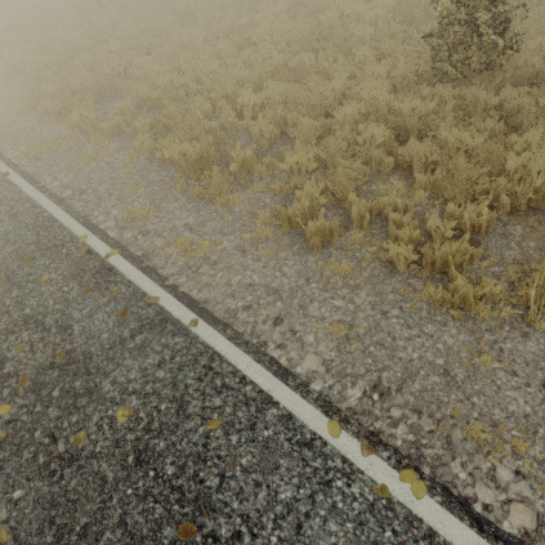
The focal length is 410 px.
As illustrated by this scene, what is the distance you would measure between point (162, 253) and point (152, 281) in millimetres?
623

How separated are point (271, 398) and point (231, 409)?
1.26 feet

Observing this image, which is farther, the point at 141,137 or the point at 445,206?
the point at 141,137

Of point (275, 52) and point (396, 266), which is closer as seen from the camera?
point (396, 266)

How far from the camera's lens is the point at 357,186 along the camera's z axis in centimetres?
603

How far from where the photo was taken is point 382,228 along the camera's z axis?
17.7 ft

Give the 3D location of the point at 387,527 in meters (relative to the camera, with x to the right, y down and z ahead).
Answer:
(0.84, 1.85, 3.27)

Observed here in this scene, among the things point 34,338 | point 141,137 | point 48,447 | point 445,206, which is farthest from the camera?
point 141,137

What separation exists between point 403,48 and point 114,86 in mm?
6740

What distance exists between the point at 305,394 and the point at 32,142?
27.5 ft

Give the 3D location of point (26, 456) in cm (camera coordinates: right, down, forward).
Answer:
(-228, 168, 398)

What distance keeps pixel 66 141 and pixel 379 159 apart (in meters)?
6.56

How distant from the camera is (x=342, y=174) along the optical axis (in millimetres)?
5512

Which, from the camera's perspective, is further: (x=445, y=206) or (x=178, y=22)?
(x=178, y=22)

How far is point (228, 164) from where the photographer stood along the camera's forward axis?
6948 mm

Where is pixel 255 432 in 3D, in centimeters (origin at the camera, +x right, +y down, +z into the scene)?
(-15, 140, 385)

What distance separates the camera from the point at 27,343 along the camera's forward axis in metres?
4.86

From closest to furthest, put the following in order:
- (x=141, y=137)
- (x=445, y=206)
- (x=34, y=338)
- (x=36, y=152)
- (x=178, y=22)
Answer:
1. (x=34, y=338)
2. (x=445, y=206)
3. (x=141, y=137)
4. (x=36, y=152)
5. (x=178, y=22)

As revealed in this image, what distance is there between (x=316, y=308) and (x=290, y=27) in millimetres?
8880

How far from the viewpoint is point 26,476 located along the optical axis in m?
3.87

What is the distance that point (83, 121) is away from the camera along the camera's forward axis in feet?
28.2

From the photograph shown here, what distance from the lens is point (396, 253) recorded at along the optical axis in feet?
15.4

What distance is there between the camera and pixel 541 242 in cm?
486
